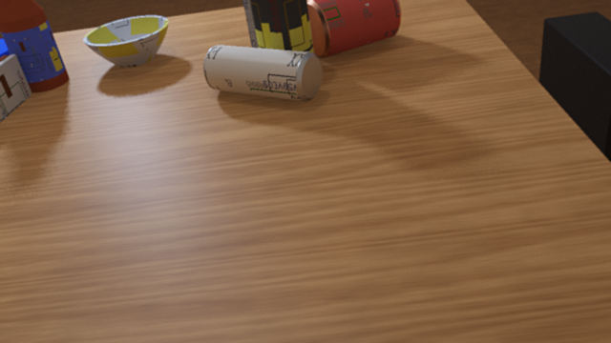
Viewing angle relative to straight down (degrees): 58
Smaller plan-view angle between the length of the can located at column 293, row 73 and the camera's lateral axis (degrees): 30
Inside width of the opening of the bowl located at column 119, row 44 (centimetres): 11.1
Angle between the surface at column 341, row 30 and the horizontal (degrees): 87
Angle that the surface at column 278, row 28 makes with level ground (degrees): 90
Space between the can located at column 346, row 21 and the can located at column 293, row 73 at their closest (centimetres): 6.5
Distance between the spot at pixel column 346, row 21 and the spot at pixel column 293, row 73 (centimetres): 13.8
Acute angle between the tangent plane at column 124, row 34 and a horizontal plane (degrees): 54
